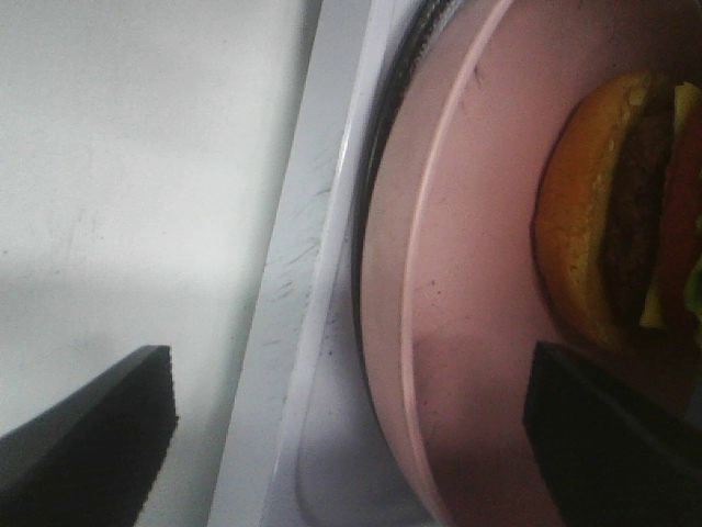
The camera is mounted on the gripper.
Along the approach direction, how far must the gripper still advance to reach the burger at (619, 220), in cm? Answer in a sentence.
The forward offset of the burger at (619, 220) from the gripper's fingertips along the gripper's axis is 6.9 centimetres.

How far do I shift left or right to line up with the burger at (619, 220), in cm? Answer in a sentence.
The lateral move that lines the hand up with the burger at (619, 220) is 8.9 centimetres to the right.

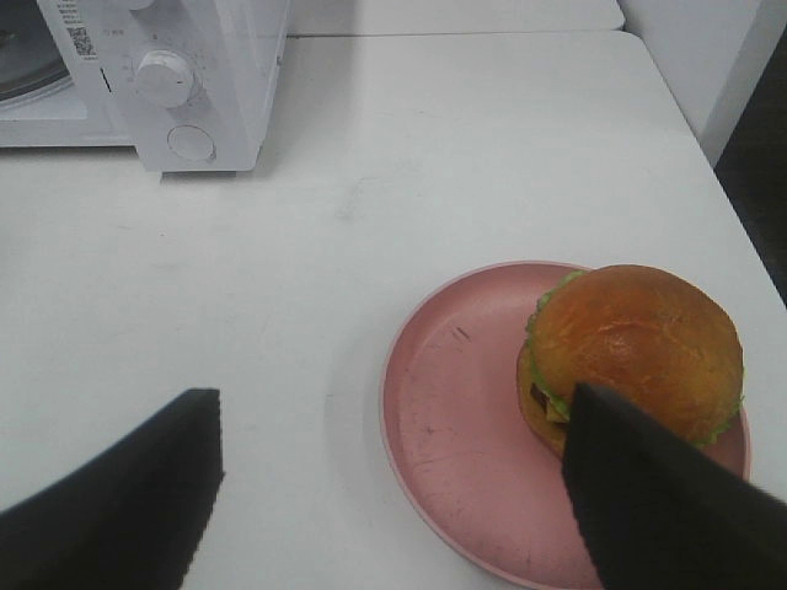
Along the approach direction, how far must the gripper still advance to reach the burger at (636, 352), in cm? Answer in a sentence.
The forward offset of the burger at (636, 352) from the gripper's fingertips along the gripper's axis is 16.1 centimetres.

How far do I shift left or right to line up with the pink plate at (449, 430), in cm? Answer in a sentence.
The lateral move that lines the hand up with the pink plate at (449, 430) is 3.8 centimetres to the right.

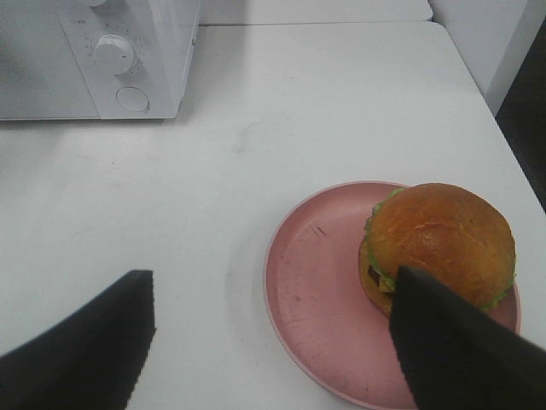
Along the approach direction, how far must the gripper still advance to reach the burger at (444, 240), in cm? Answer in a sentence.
The forward offset of the burger at (444, 240) from the gripper's fingertips along the gripper's axis is 16.2 centimetres.

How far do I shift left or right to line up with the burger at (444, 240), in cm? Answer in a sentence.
The lateral move that lines the hand up with the burger at (444, 240) is 12.2 centimetres to the right.

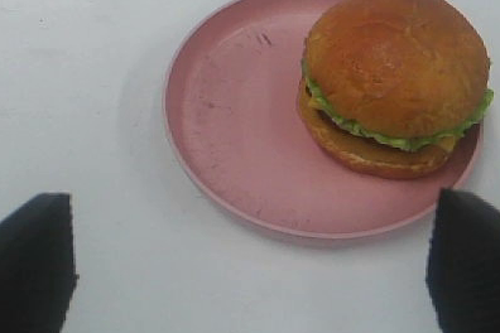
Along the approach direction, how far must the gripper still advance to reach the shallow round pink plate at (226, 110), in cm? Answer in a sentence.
The forward offset of the shallow round pink plate at (226, 110) from the gripper's fingertips along the gripper's axis is 29.8 centimetres.

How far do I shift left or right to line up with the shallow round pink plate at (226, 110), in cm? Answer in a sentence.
The lateral move that lines the hand up with the shallow round pink plate at (226, 110) is 1.1 centimetres to the left.

